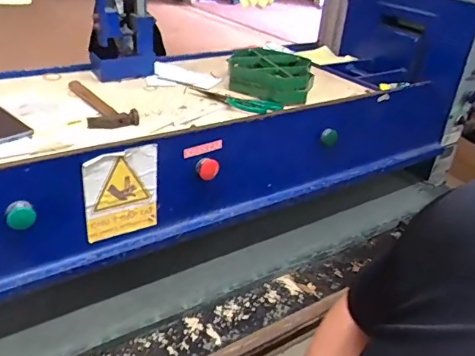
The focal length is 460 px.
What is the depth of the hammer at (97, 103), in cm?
90.2
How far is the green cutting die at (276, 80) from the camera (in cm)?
109.6
